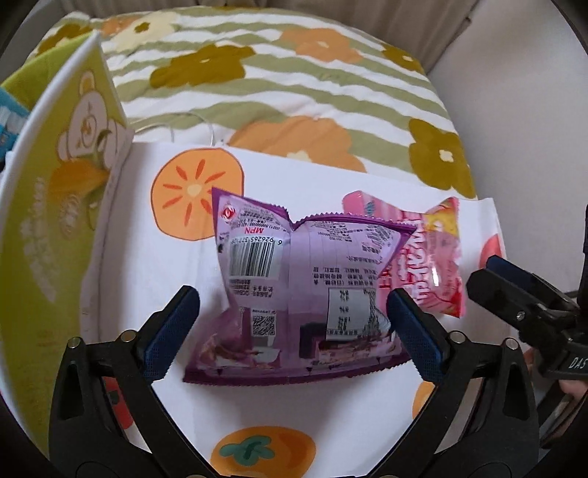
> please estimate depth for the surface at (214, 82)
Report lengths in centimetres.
Roughly 43 cm
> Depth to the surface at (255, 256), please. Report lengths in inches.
Roughly 4 in
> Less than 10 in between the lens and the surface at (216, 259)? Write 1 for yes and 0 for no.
1
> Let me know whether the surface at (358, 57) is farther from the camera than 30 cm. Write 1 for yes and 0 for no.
1
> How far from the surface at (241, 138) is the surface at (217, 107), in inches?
Roughly 4 in
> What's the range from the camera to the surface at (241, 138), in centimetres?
Roughly 41 cm
